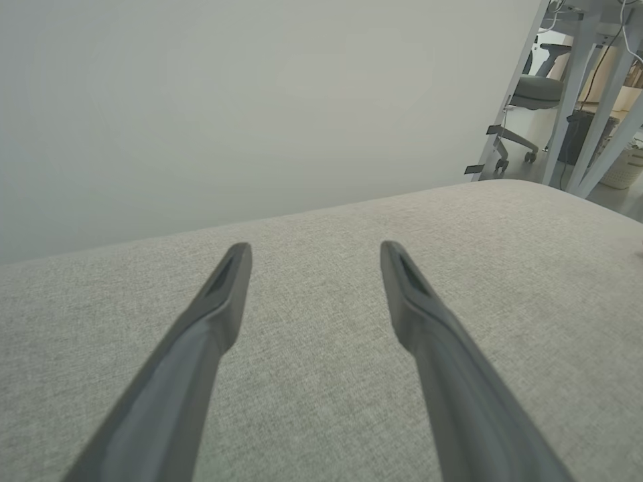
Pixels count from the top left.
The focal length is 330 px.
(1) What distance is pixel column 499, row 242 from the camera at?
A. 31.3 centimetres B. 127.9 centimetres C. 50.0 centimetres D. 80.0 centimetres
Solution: A.
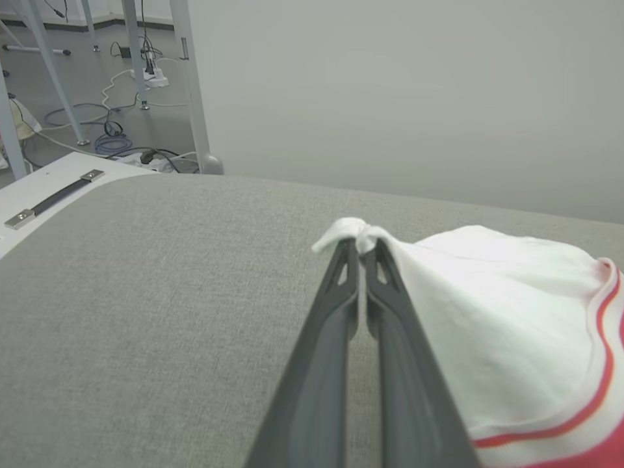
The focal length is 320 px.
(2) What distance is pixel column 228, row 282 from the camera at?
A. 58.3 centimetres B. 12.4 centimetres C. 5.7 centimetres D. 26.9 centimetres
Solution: D.
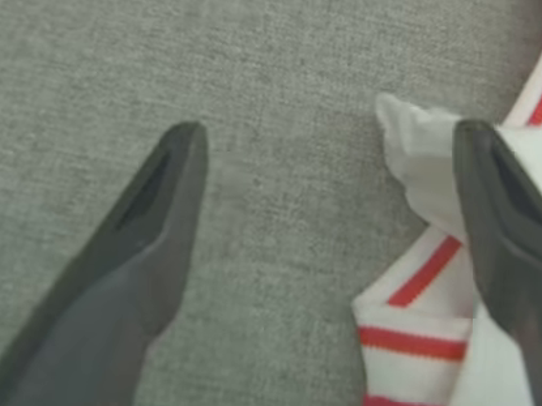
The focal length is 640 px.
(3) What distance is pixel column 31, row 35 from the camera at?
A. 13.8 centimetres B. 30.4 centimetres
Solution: A.
